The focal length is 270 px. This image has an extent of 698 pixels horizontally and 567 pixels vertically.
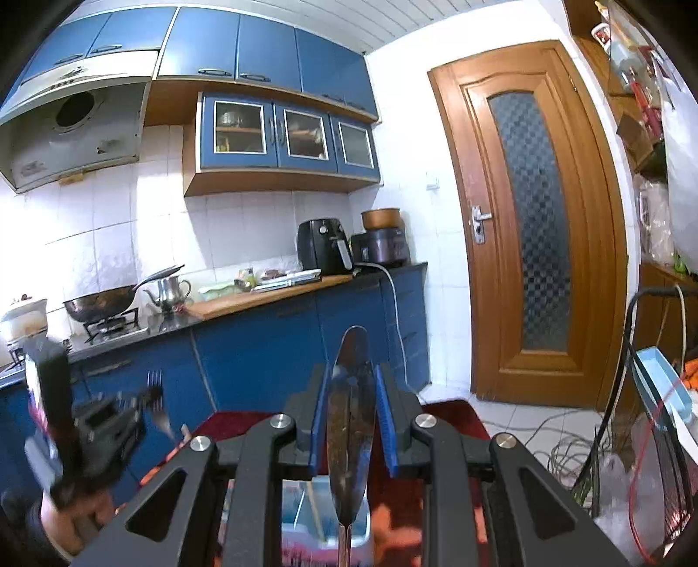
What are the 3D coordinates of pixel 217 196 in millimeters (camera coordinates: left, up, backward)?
(666, 533, -1148)

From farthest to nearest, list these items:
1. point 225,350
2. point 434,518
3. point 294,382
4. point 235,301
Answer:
point 294,382
point 235,301
point 225,350
point 434,518

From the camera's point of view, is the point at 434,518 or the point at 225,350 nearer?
the point at 434,518

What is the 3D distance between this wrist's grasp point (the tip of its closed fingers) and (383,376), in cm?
2.4

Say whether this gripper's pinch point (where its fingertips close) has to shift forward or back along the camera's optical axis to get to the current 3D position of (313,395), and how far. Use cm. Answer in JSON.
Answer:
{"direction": "back", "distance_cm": 3.4}

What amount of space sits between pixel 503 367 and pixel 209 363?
1.330 meters

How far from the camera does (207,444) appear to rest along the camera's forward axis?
6.5 cm

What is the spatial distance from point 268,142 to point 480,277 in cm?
117.4

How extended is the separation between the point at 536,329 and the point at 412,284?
0.712m

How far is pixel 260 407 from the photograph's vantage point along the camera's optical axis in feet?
2.722

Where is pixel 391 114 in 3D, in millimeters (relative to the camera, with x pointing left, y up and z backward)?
(-261, 1169, -1353)

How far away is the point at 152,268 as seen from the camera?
0.954 meters

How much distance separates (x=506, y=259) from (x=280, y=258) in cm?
116.2

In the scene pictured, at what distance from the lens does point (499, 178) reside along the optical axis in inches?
39.68

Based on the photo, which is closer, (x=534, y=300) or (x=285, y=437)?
(x=285, y=437)

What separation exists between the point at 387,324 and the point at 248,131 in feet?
3.683

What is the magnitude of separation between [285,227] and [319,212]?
0.270 m

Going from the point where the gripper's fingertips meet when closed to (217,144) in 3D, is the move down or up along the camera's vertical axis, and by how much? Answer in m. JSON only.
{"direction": "up", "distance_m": 0.676}

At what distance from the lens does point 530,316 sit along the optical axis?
1.078 m

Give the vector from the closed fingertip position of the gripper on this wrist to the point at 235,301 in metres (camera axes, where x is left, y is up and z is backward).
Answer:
(0.369, 0.040, -0.679)

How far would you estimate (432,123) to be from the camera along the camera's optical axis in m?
1.205

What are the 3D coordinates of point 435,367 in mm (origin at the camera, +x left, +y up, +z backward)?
(-539, -410, -1604)

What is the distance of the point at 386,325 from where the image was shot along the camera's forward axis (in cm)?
128.7

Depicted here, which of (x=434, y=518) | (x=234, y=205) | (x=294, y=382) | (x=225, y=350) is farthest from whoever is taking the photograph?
(x=234, y=205)

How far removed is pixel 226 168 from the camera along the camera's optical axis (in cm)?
88.9

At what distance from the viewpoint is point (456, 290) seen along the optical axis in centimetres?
139.4

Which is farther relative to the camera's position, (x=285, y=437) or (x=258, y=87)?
(x=258, y=87)
